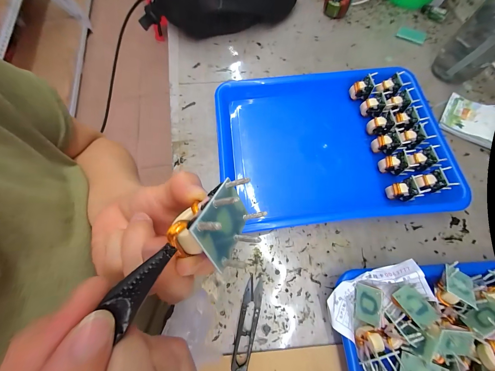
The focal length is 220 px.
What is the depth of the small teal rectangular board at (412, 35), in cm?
42.0
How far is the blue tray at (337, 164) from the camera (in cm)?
32.8
